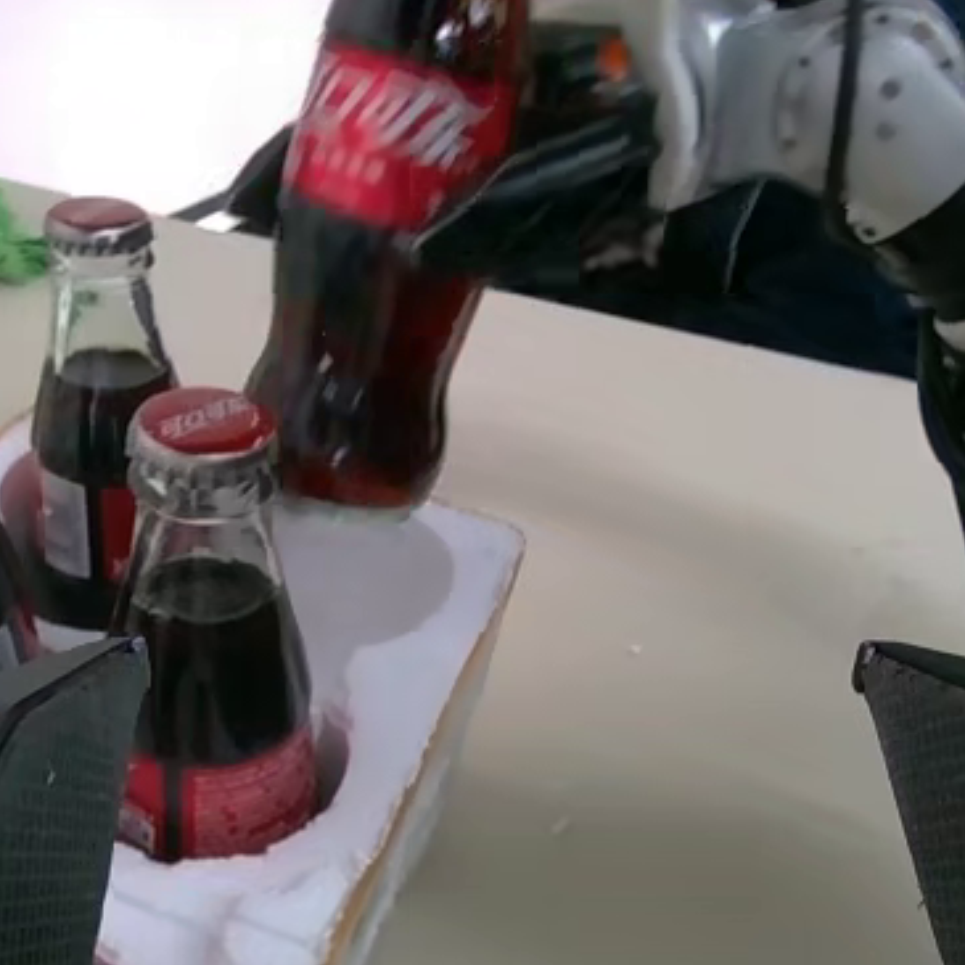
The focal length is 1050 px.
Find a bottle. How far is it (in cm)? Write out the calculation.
Pixel: (226, 746)
Edges: (207, 389), (219, 854)
Size in the image = sqrt((219 - 207)^2 + (854 - 389)^2) = 465 px
Physical size ≈ 10.1 cm
Depth = focal length * physical size / size in the image = 1050 * 10.1 / 465 = 22.8 cm
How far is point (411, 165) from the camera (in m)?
0.251
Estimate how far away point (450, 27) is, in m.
0.236
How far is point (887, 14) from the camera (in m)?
0.290
